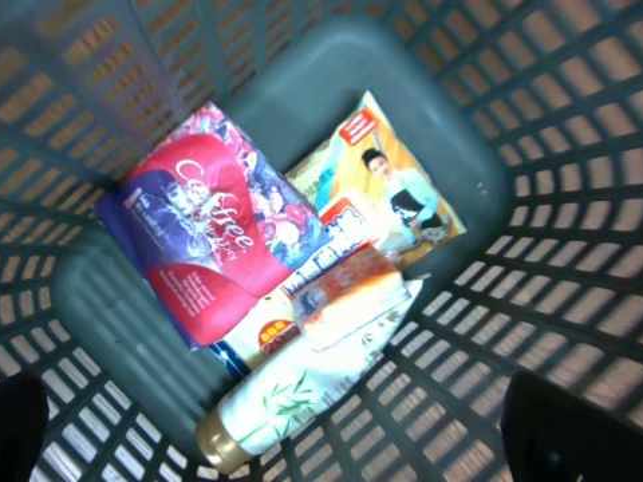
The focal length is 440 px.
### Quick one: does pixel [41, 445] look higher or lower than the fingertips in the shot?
lower

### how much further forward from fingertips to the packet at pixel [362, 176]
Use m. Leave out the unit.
0.239

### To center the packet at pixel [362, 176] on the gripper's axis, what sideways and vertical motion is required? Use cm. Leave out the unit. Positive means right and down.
[+7.0, +2.5]

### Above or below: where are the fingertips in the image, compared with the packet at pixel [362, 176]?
below

